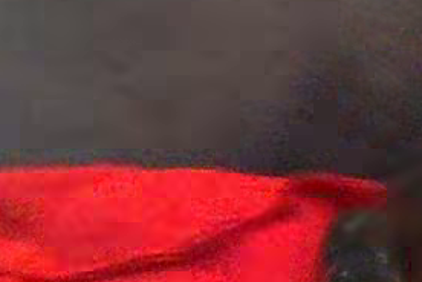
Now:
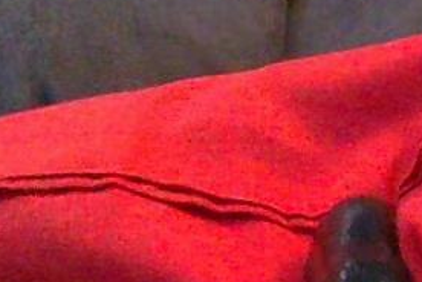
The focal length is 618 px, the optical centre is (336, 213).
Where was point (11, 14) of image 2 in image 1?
out of view
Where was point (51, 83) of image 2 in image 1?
out of view
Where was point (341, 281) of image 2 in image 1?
on the gripper
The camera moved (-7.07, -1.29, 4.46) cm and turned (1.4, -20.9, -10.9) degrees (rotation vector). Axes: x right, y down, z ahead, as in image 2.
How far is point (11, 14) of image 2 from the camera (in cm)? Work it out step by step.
Match in image 1: out of view, so can't triangulate
Depth by eye ≈ 18.5 cm
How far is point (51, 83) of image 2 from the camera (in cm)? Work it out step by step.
Match in image 1: out of view, so can't triangulate
Depth by eye ≈ 18.5 cm
